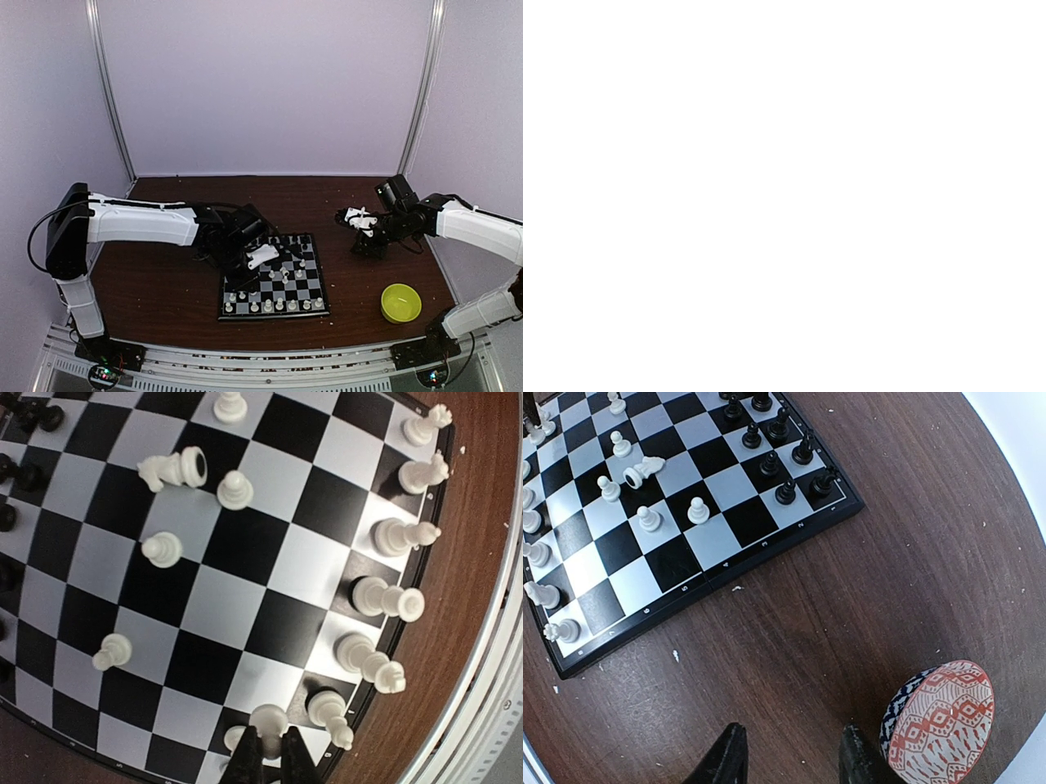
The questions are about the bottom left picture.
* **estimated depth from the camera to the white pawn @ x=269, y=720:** 0.099 m
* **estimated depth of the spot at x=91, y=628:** 0.117 m
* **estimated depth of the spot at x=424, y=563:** 0.134 m
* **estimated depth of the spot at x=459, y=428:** 0.143 m
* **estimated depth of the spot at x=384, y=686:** 0.094 m
